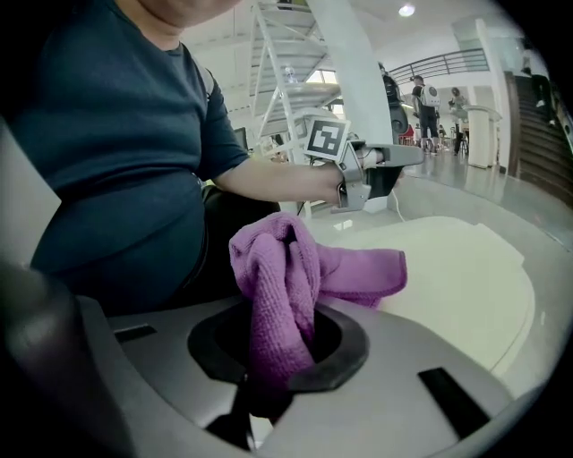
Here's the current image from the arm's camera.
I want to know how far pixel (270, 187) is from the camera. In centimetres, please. 27.6 cm.
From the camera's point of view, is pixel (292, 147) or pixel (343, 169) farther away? Pixel (292, 147).
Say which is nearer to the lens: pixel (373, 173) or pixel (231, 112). Pixel (373, 173).
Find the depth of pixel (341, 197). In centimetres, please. 22.5 cm.
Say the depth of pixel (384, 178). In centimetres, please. 20.0 cm.
